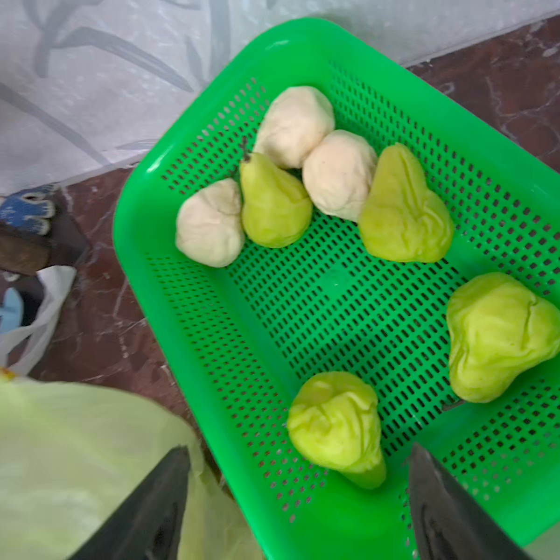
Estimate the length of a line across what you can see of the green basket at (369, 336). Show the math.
True size: about 26.8 cm
Opposite edges: (231, 485), (535, 157)
Size in the image = sqrt((535 - 231)^2 + (485 - 157)^2) = 447 px
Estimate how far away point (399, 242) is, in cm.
23.8
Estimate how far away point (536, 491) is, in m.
0.16
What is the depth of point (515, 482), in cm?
16.7
